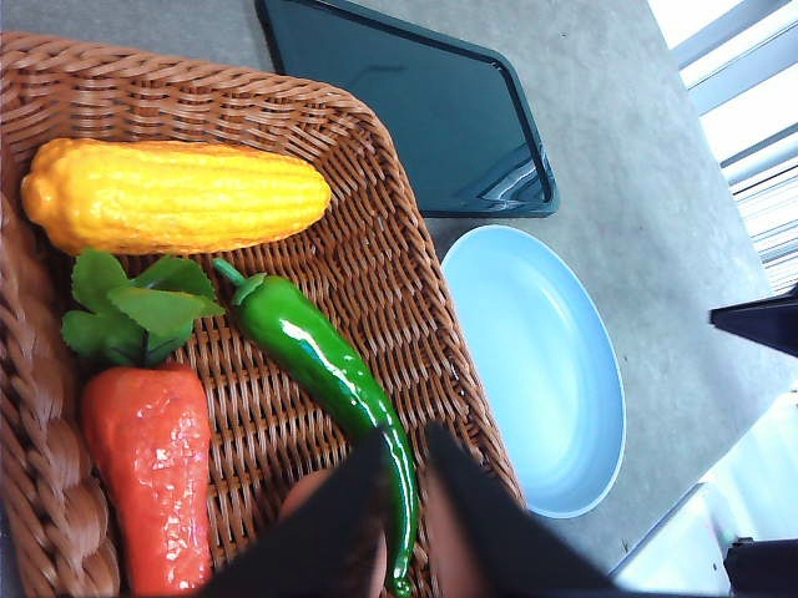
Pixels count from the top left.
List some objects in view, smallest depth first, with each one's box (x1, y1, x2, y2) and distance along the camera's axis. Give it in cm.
red carrot: [82, 364, 211, 596]; 19.3 cm
yellow corn cob: [21, 138, 330, 254]; 21.6 cm
green chili pepper: [213, 258, 418, 598]; 24.6 cm
brown wicker basket: [0, 32, 520, 596]; 30.3 cm
light blue plate: [443, 225, 626, 518]; 43.6 cm
dark green tray: [258, 0, 559, 217]; 46.6 cm

